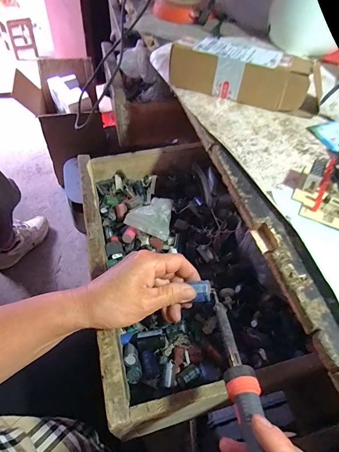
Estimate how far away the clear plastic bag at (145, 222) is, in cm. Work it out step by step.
Edge pixels: (123, 220), (170, 220)
Real span ≈ 7.2 cm
Span in pixels = 170 - 123 = 47 px
Focal length ≈ 300 px
Depth = focal length · real span / span in pixels = 300 · 7.2 / 47 = 46.0 cm
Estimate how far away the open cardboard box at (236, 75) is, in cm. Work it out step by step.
Edge pixels: (170, 52), (322, 92)
Real span ≈ 24.9 cm
Span in pixels = √((322 - 170)² + (92 - 52)²) = 157 px
Depth = focal length · real span / span in pixels = 300 · 24.9 / 157 = 47.6 cm
